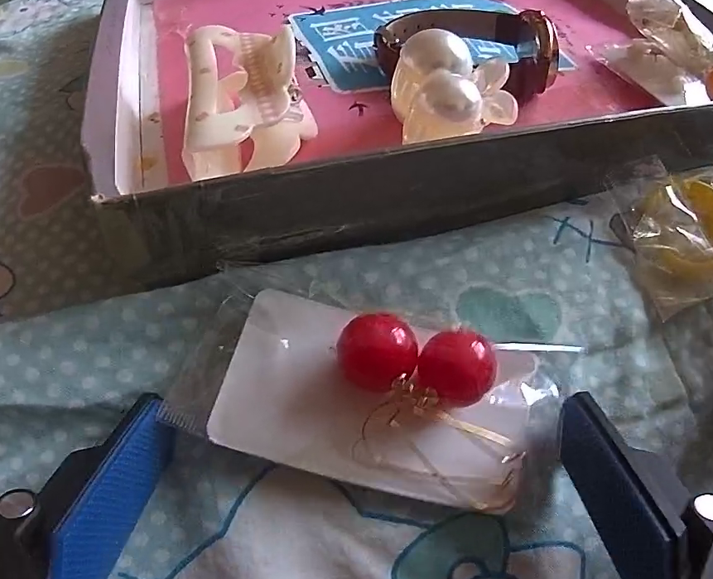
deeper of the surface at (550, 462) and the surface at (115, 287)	the surface at (115, 287)
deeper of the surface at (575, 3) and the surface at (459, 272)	the surface at (575, 3)
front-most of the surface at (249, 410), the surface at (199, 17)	the surface at (249, 410)
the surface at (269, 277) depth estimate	12 cm
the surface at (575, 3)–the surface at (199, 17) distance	22 cm
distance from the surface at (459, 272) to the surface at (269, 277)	5 cm
